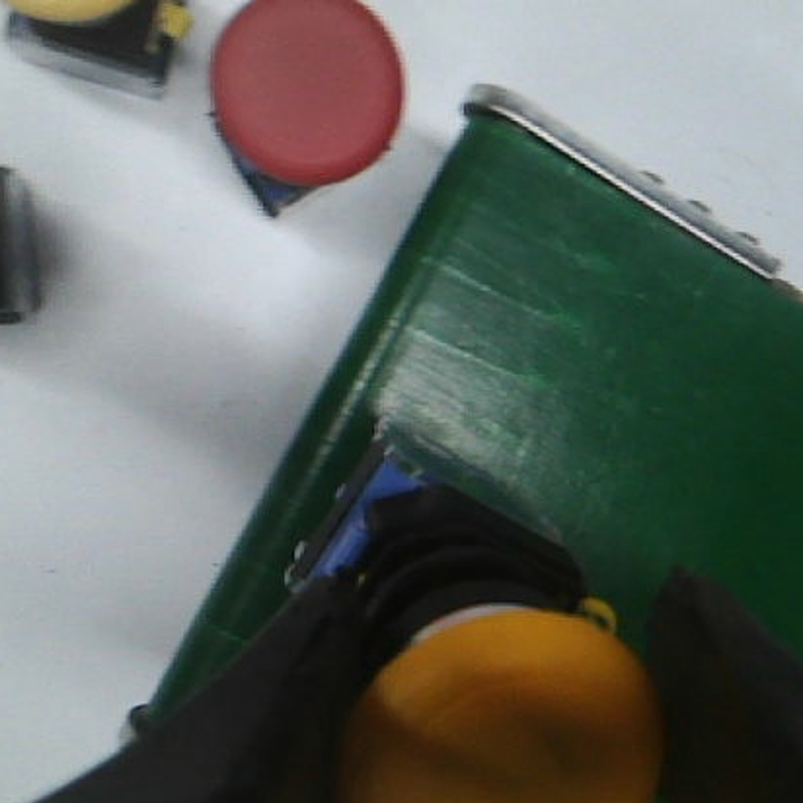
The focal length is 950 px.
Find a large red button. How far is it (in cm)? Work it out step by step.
Position in the image: (305, 69)
Opposite edges: (213, 93), (402, 93)
Span in pixels = 402 - 213 = 189 px
Physical span: about 3.7 cm
Distance from the camera = focal length * physical span / span in pixels = 950 * 3.7 / 189 = 18.6 cm
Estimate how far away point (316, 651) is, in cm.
10.2
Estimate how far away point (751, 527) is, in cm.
23.0
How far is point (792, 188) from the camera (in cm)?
30.0
